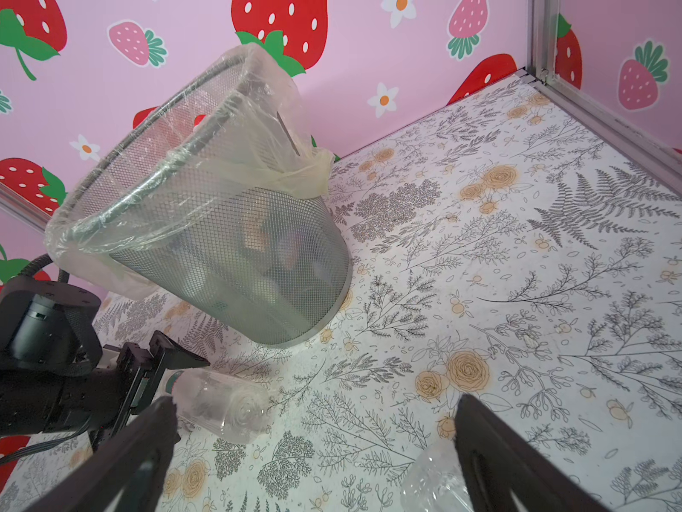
[request] Need depth of pixel (x=369, y=352) from the camera.
[reply] 363 mm.
[request] How much distance separates the camera from pixel (x=266, y=483)?
[reply] 325 mm.
[request] Tell me if pixel (x=8, y=478) is nearer to the camera than 300 mm.
[reply] No.
[request] From this vantage point, how far off is pixel (x=456, y=273)?
[reply] 379 mm.
[request] Which is at less depth: pixel (x=501, y=324) or pixel (x=642, y=92)?
[reply] Pixel (x=501, y=324).
